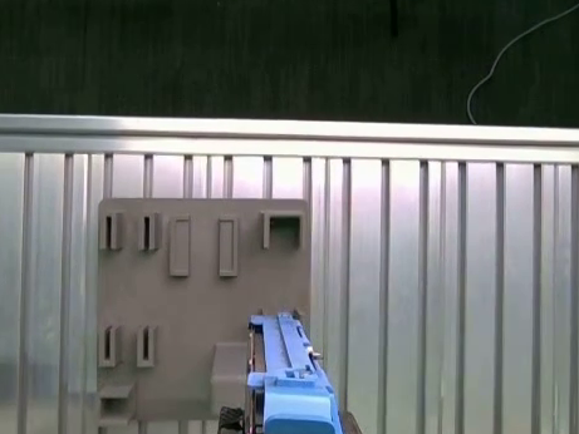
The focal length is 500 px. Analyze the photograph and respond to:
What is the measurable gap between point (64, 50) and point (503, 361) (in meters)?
1.266

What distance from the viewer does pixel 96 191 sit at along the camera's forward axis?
48.2cm

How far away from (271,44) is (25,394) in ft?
3.610

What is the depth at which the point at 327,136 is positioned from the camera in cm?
50.8

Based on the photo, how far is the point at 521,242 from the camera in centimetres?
52.5

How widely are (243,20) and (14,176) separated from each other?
999 millimetres

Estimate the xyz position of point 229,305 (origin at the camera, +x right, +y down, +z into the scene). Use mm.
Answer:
(-59, 86, 480)

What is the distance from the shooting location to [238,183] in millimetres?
495

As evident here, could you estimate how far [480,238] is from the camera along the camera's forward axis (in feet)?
1.709

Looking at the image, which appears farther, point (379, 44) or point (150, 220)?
point (379, 44)

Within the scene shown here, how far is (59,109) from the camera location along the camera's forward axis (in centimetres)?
127.8

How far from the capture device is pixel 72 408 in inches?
18.65

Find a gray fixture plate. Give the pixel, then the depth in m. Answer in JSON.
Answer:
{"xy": [201, 291], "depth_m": 0.477}

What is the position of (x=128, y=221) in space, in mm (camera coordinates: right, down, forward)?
(-155, 4, 470)

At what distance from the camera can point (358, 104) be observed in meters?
1.359

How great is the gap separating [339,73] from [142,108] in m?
0.538

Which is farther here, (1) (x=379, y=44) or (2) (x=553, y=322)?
(1) (x=379, y=44)

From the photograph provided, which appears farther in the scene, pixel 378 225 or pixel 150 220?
pixel 378 225
